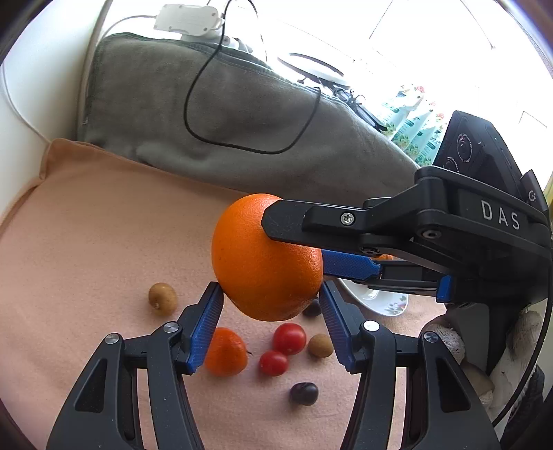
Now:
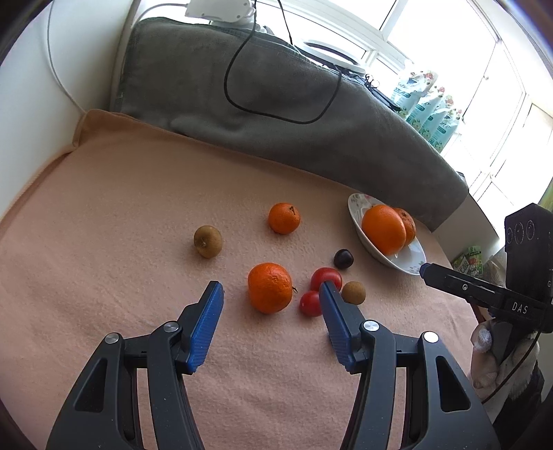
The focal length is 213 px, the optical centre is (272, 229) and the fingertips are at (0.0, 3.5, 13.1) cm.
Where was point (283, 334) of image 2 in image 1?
[240, 395]
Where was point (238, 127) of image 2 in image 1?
[204, 156]
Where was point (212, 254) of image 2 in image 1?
[167, 314]
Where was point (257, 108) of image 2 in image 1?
[222, 136]
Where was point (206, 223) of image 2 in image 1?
[163, 275]
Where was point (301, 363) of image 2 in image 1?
[258, 421]
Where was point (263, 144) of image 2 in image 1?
[230, 176]
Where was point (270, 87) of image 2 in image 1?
[237, 111]
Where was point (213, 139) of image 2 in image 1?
[178, 169]
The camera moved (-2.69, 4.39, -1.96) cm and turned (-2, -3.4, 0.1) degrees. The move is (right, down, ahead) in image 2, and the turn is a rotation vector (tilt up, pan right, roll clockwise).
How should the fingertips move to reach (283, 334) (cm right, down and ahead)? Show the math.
In image 1: (240, 395)
Lens distortion: too large to triangulate
Depth ≈ 15.8 cm
Right of the camera ≈ 0.9 cm
Down from the camera ≈ 8.5 cm
Offset = (right, down, depth) − fingertips = (0.9, 8.5, 15.8) − (0.0, 3.5, 13.1) = (0.9, 5.0, 2.7) cm
Between the fingers? no
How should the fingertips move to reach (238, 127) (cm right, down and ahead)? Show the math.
In image 1: (204, 156)
Lens distortion: too large to triangulate
Depth ≈ 29.3 cm
Right of the camera ≈ -5.1 cm
Down from the camera ≈ -15.5 cm
Offset = (right, down, depth) − fingertips = (-5.1, -15.5, 29.3) − (0.0, 3.5, 13.1) = (-5.1, -19.0, 16.2) cm
Between the fingers? no
